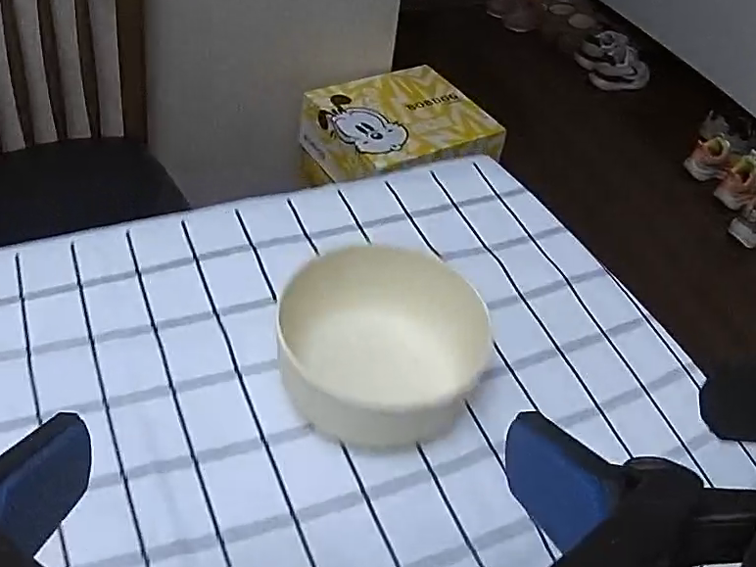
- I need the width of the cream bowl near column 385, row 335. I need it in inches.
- That'd be about 4.5 in.
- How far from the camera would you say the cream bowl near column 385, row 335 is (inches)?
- Maybe 17.2 in.
